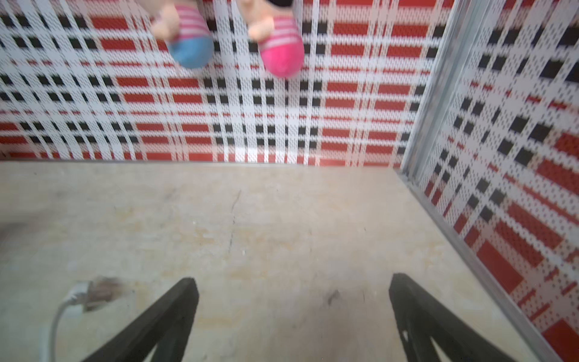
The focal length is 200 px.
Q1. between the spot at pixel (523, 125) and the spot at pixel (155, 145) which is further from camera
A1. the spot at pixel (155, 145)

Q2. between the spot at pixel (517, 309) and the spot at pixel (148, 96) which is further from camera
A2. the spot at pixel (148, 96)

Q3. between the spot at pixel (102, 107) and the spot at pixel (335, 278) which is further from camera
A3. the spot at pixel (102, 107)

Q4. What's the depth to the spot at pixel (403, 140)? Measure in cm.
A4. 50.9 cm

Q5. How far is the spot at pixel (335, 278) located from the spot at pixel (523, 125)? Measure in cm.
A5. 33.5 cm

